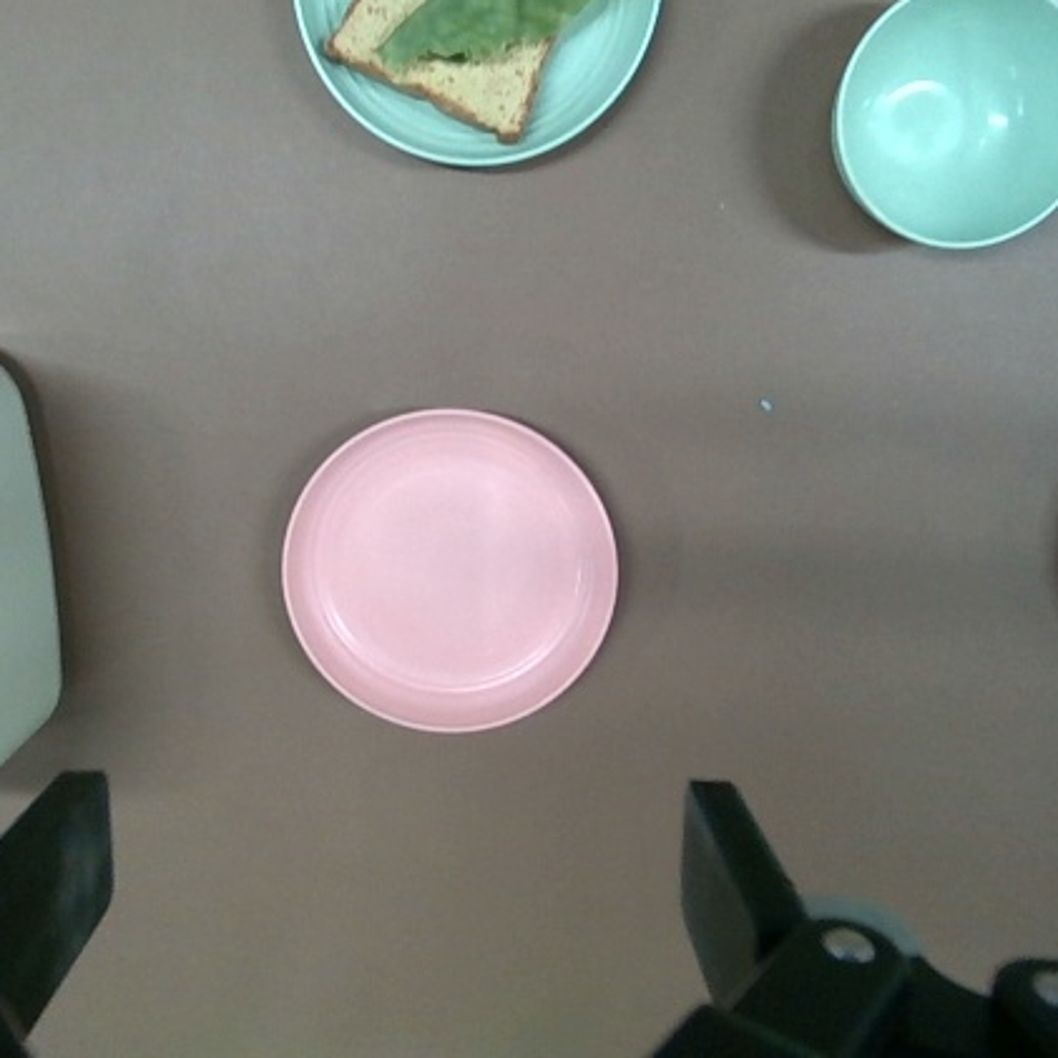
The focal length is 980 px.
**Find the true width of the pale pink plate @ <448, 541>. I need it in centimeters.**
19.9 cm

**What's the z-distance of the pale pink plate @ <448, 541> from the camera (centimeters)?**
59.4 cm

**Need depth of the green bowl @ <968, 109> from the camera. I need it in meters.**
0.528 m

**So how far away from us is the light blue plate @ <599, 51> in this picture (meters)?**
0.533 m

